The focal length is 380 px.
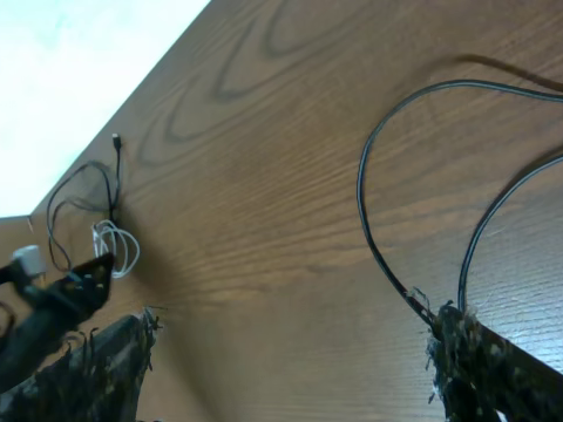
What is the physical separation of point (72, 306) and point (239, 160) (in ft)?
0.989

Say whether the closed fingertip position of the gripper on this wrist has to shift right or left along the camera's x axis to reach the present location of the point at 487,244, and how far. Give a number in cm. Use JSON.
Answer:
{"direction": "right", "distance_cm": 16.2}

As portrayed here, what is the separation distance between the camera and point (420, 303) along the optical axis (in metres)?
0.337

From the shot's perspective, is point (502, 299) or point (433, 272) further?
point (433, 272)

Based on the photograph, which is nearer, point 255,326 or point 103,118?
point 255,326

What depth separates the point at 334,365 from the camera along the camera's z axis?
40.2 centimetres

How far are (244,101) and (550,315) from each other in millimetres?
353

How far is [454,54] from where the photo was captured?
0.298 metres

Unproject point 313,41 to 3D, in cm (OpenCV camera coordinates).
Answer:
(3.2, -16.7, 37.4)

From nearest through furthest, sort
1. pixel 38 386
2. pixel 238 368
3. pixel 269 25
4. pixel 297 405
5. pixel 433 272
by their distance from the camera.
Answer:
pixel 38 386 → pixel 433 272 → pixel 269 25 → pixel 297 405 → pixel 238 368

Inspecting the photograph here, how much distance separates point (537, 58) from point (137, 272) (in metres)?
0.590

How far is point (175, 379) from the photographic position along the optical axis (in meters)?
0.591

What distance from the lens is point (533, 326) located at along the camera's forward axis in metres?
0.285

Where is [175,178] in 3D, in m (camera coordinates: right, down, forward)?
(-0.150, -0.046, 0.536)

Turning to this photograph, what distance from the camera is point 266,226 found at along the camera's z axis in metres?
0.439

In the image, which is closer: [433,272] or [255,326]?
[433,272]

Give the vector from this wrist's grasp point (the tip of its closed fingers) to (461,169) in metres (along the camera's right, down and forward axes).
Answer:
(0.145, -0.068, 0.209)

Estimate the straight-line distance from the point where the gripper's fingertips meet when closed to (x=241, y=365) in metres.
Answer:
0.434

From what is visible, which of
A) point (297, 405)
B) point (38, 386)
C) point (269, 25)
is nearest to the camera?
point (38, 386)

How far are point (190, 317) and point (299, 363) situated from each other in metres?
0.193

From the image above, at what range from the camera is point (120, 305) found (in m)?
0.676

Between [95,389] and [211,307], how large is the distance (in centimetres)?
46.0

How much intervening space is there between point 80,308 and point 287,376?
0.292 metres

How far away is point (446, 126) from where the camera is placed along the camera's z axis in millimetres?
308

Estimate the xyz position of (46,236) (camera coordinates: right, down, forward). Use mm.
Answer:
(-537, 58, 858)

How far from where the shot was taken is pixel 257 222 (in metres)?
0.448

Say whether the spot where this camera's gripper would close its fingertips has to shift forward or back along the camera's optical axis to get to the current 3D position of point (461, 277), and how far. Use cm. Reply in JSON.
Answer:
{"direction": "forward", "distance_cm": 21.7}
